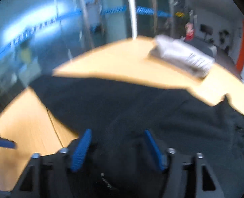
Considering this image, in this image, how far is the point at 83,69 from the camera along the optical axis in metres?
0.390

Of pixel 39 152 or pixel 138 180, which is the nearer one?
pixel 138 180

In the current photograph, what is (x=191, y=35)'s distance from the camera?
3.064 metres

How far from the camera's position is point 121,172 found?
12.0 centimetres

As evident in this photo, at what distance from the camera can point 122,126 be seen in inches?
7.15

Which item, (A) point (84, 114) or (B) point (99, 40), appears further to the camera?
(B) point (99, 40)

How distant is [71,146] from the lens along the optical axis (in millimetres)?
73

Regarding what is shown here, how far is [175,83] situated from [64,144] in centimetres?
33.5

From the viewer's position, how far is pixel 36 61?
107.6 centimetres

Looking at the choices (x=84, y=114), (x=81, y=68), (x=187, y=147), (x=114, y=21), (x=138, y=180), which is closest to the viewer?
(x=138, y=180)

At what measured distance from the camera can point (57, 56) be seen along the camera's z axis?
1282 millimetres

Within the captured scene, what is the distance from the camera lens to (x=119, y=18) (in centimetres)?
175.6

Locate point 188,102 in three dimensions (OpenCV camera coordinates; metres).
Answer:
(0.154, 0.006, 0.204)

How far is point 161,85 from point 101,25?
8.547 feet

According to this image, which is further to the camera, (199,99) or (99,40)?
(99,40)

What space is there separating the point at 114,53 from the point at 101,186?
522 mm

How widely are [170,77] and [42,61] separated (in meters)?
1.655

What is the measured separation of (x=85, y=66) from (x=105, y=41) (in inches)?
95.42

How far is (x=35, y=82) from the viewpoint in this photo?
0.353 m

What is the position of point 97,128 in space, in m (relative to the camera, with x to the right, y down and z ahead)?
(-0.045, 0.053, 0.180)

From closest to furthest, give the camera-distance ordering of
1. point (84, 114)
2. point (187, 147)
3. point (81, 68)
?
point (187, 147)
point (84, 114)
point (81, 68)

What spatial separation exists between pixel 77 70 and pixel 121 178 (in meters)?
0.407

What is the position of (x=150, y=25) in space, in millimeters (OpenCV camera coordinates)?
(771, -1975, 2213)
